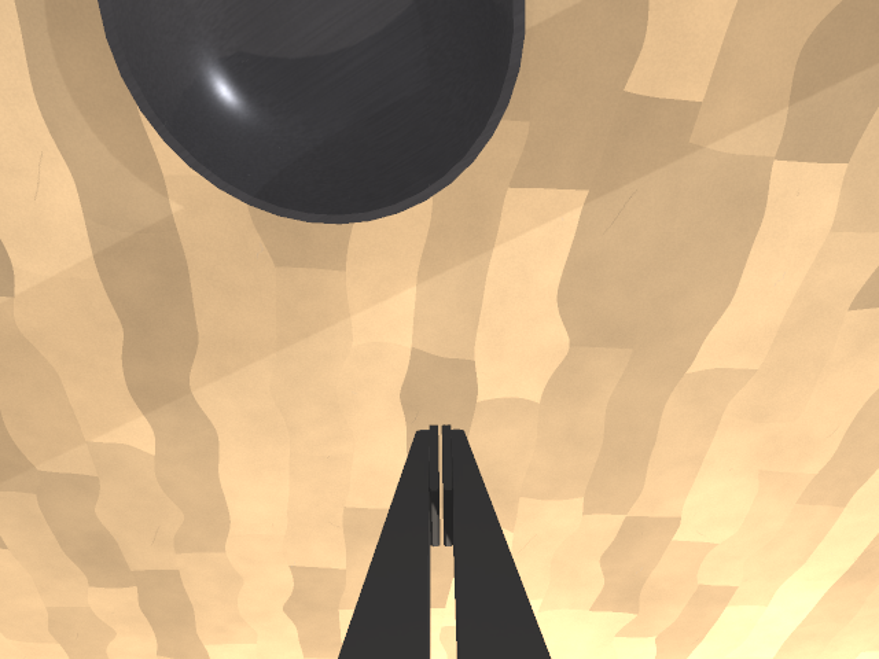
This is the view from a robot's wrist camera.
[INFO] the bowl @ (322, 94) left-right offset from the jaws: 3.4 cm to the left.
[INFO] closer to fingertips, pixel (767, 448) vs pixel (519, 419): Pixel (519, 419).
[INFO] the bowl @ (322, 94) depth along approach from the gripper tips: 10.8 cm.
[INFO] finger-to-pixel (179, 652) gap: 36.3 cm.
